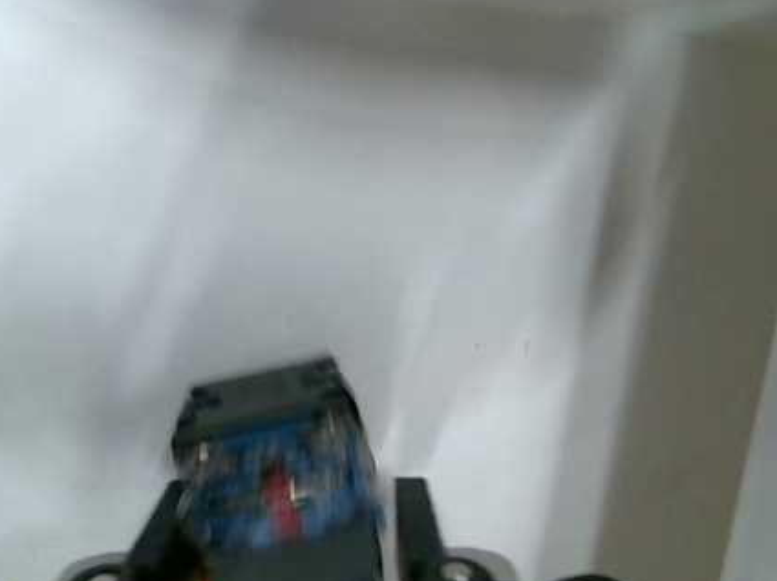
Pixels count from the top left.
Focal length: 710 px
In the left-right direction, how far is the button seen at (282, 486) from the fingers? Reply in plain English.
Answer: Seen from the wrist camera, the button seen at (282, 486) is offset from the fingertips by 0.003 m to the left.
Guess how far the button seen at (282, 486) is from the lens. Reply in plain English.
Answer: From the viewpoint of this photo, the button seen at (282, 486) is 0.158 m away.
